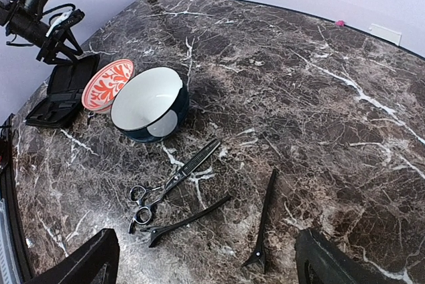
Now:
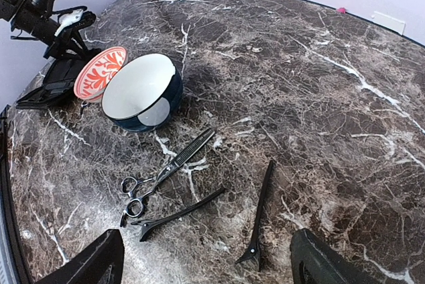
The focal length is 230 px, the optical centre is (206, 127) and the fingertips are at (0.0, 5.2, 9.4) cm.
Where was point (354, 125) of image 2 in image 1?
[353, 134]
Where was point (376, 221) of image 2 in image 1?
[374, 224]
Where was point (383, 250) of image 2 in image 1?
[382, 252]
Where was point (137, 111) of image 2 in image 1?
[146, 122]
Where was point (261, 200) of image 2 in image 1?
[265, 206]
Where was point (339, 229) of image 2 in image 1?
[339, 232]
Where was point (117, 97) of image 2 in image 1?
[125, 109]
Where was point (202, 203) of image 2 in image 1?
[209, 210]
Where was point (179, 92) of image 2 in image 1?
[186, 104]
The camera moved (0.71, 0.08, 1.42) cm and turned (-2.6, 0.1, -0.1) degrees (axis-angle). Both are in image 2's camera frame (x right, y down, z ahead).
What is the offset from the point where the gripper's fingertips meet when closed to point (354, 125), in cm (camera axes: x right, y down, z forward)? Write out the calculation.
In image 1: (353, 134)
Lens distortion: too large to triangulate
Depth: about 22.8 cm
Right of the camera: about 17.2 cm
Down from the camera: about -0.3 cm
Offset = (right, down, depth) - fingertips = (17.2, -0.3, 22.8) - (0.0, 5.2, 9.4) = (17.2, -5.5, 13.4) cm
Between the fingers? no
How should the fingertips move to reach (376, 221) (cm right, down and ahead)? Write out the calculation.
In image 1: (374, 224)
Lens distortion: too large to triangulate
Depth: about 17.0 cm
Right of the camera: about 16.7 cm
Down from the camera: about 9.2 cm
Offset = (right, down, depth) - fingertips = (16.7, 9.2, 17.0) - (0.0, 5.2, 9.4) = (16.7, 4.0, 7.6) cm
Between the fingers? no
